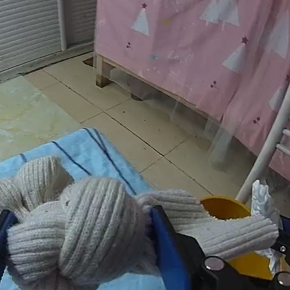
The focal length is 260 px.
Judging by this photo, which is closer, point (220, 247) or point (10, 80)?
point (220, 247)

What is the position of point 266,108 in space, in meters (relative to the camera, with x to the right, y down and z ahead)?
(0.561, -0.160, 1.099)

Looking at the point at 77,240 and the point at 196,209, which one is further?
the point at 196,209

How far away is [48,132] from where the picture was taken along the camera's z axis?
1.44 meters

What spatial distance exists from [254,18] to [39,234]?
4.040 ft

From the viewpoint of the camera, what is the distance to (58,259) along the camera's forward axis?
0.09 meters

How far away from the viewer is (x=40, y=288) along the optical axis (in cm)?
8.5

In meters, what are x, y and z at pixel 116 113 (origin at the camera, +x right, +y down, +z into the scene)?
(-0.175, -0.196, 1.641)

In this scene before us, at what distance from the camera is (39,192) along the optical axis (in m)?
0.11

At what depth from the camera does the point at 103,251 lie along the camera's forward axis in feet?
0.29

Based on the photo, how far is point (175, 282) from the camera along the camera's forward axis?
8.3cm

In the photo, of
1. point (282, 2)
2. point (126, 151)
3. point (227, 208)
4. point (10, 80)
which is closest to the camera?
point (227, 208)

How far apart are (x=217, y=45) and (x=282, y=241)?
113.7 cm

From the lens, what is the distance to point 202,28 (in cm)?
119.0

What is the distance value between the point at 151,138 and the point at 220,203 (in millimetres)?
1081

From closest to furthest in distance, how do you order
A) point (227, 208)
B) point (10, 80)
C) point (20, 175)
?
1. point (20, 175)
2. point (227, 208)
3. point (10, 80)

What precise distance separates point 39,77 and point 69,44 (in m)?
0.46

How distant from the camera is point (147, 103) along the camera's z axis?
1.72 m

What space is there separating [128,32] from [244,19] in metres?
0.68

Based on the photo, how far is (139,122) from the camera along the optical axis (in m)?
1.60

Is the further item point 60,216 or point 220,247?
point 220,247

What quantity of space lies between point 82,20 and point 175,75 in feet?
4.04

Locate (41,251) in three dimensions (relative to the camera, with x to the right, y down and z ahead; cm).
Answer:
(-3.5, 3.8, 8.3)
